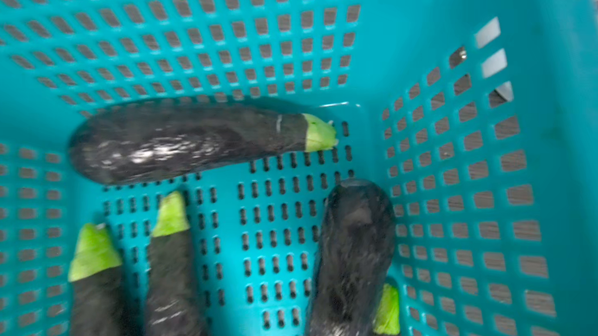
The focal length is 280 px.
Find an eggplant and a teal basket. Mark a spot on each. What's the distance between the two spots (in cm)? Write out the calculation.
Eggplant: at (357, 232), depth: about 13.0 cm
Teal basket: at (384, 36), depth: about 13.1 cm
Difference across the image: about 8.8 cm
Depth difference = 13.1 - 13.0 = 0.1 cm
Distance = sqrt(difference across the image^2 + depth difference^2) = sqrt(8.8^2 + 0.1^2) = 8.8 cm
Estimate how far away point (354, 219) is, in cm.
13.2
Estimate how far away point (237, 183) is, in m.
0.18
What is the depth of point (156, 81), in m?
0.15
